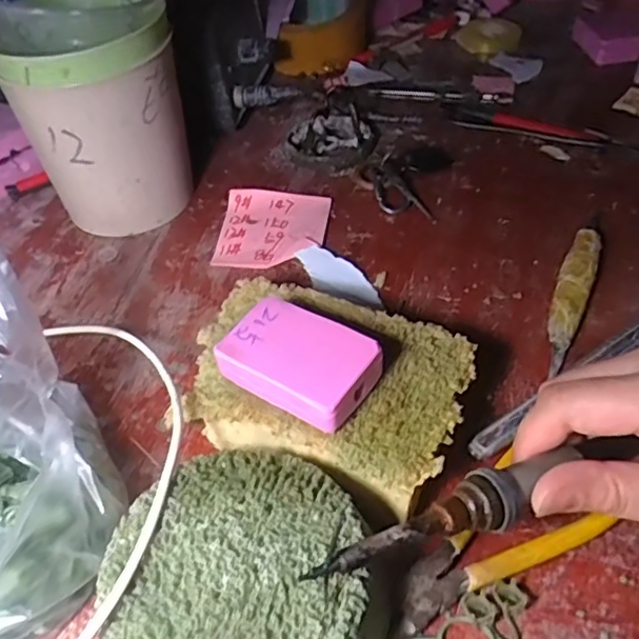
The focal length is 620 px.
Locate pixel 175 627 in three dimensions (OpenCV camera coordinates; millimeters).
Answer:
(-50, 108, 214)

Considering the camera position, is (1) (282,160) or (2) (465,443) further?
(1) (282,160)

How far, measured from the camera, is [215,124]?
0.501 metres

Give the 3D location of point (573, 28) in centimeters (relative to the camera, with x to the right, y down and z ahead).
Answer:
(24.1, -27.6, 59.4)

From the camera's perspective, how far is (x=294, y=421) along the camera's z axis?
0.274 m

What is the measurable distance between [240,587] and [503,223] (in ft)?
0.991

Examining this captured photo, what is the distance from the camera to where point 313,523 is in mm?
235

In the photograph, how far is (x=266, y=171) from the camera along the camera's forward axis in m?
0.487

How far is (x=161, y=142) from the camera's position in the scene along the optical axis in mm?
406

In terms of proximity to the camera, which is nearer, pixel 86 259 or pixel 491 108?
pixel 86 259

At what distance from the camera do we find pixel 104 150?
1.270 feet

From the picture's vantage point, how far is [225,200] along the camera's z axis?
0.458 metres

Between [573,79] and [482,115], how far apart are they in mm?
124

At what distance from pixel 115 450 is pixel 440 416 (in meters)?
0.168

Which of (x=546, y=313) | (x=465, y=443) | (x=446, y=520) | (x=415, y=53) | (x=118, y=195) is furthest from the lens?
(x=415, y=53)

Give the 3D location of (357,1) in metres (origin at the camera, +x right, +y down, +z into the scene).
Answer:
(0.036, -0.305, 0.593)

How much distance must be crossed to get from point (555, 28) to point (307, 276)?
419 mm

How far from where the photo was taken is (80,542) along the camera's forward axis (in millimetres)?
263

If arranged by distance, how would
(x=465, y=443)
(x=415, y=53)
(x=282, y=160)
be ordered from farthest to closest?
(x=415, y=53) > (x=282, y=160) > (x=465, y=443)

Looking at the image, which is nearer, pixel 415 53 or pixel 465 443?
pixel 465 443

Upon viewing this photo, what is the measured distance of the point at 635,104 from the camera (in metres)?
0.521

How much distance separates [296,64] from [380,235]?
24.9 centimetres

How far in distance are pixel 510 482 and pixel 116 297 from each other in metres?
0.273
